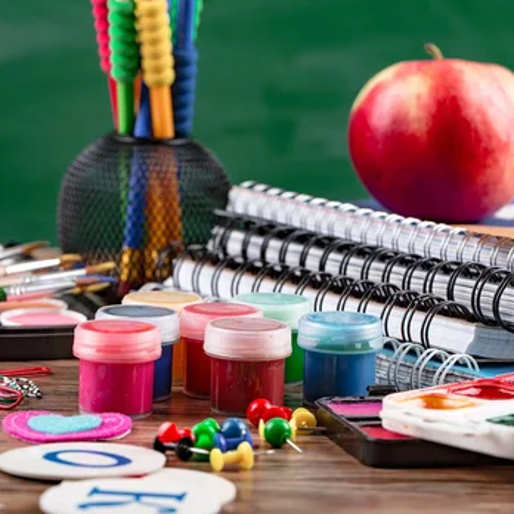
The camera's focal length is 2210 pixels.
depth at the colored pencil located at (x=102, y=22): 102 centimetres
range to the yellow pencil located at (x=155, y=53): 98 centimetres
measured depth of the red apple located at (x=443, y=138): 98 centimetres
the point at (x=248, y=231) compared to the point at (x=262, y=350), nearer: the point at (x=262, y=350)
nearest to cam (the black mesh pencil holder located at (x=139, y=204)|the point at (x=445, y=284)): the point at (x=445, y=284)
